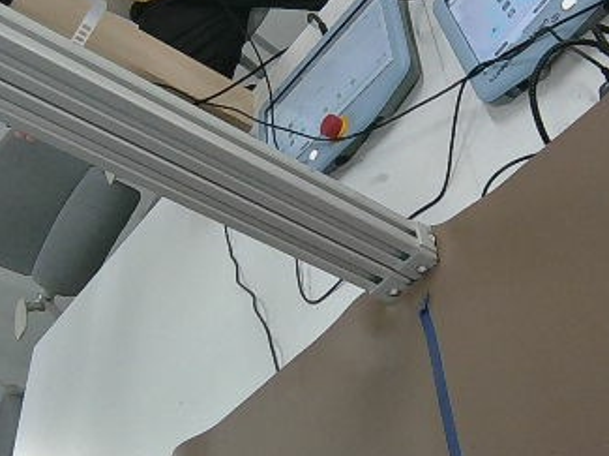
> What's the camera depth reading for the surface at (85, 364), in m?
1.57 meters
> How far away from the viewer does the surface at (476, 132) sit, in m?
0.88 meters
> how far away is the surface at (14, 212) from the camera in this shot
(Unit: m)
2.56 meters
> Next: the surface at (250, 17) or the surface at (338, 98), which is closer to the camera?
The surface at (338, 98)
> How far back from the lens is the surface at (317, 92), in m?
1.15 meters
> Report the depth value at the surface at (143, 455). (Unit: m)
1.22 meters
